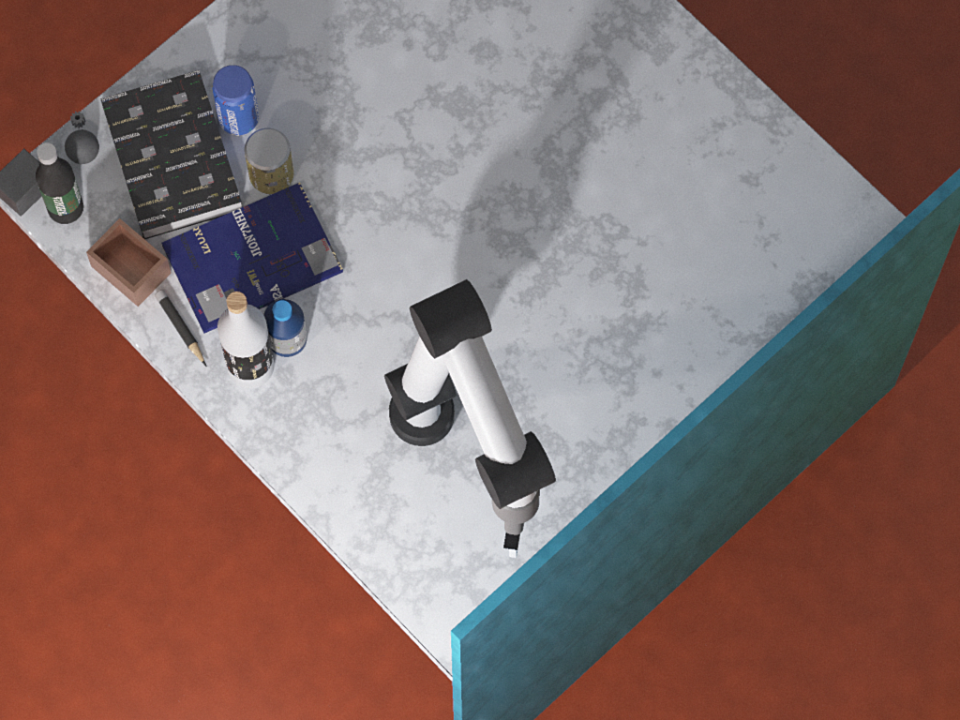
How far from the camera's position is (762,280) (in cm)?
495.2

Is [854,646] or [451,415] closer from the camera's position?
[451,415]

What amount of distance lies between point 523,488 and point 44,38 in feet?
6.683

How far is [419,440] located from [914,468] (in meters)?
1.164

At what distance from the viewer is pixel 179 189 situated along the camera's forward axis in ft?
16.293

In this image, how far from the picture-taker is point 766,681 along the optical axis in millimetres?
5444

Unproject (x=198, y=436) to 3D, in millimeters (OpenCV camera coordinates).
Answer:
(-517, 140, 5595)

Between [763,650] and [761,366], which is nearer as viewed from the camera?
[761,366]

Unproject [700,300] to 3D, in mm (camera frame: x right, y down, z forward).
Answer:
(358, -96, 4941)

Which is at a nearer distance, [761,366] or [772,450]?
[761,366]

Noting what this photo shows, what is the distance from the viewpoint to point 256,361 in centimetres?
478.1

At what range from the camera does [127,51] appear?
585.1cm

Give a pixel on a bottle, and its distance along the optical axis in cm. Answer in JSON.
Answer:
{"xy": [245, 342], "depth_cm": 470.5}

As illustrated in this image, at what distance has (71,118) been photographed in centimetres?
502.8

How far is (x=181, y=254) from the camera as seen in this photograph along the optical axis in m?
4.953

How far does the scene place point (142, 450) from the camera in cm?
558.6

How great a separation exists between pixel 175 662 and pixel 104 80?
1152mm

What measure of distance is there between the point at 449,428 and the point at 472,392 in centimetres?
69.5
